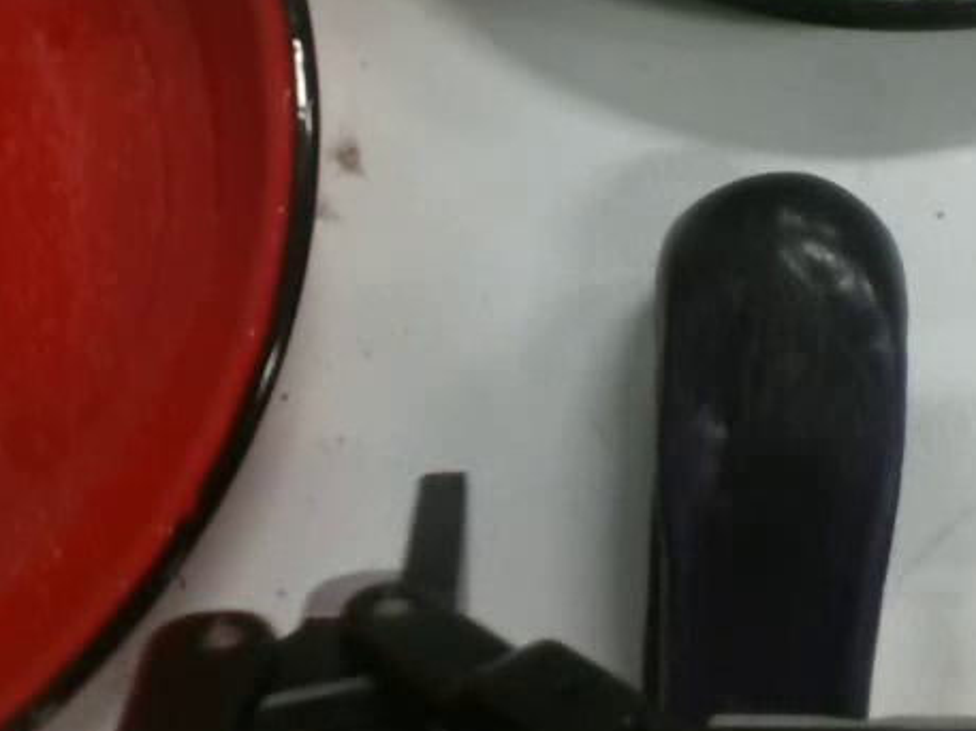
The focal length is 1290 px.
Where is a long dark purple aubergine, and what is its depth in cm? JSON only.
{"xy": [780, 315], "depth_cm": 19.5}
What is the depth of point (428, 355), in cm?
24.2
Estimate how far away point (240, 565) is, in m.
0.238
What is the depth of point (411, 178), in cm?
24.9
